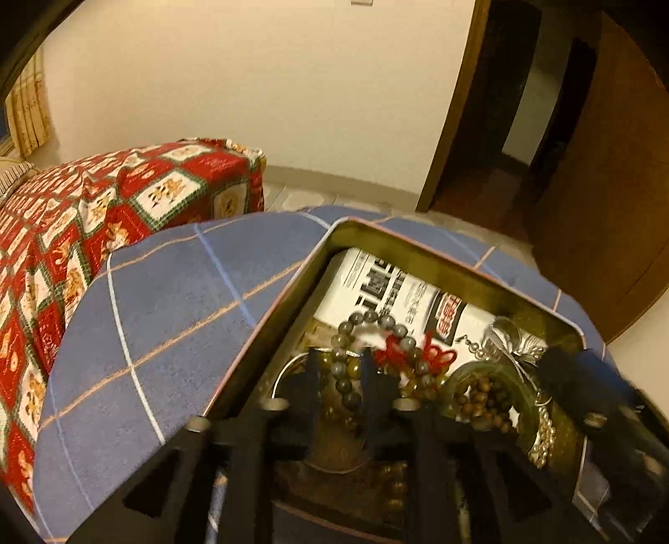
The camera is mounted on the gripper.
<question>Depth ordering question: the spot at pixel (232,153) in front of the red knot tassel at (435,356) relative to the camera? Reply YES or NO.</question>
<answer>NO</answer>
<question>What's the distance to the blue checked cloth at (167,318) from the camera position?</question>
<answer>around 147 millimeters</answer>
<question>The gold-lined metal tin at (289,293) is how far from the camera?</question>
<answer>around 124 millimeters</answer>
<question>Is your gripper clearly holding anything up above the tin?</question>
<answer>No, nothing is clearly held up</answer>
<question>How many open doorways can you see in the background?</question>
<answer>One</answer>
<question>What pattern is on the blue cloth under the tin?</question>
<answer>Checks made of thin lines</answer>
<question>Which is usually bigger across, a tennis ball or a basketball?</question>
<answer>A basketball</answer>
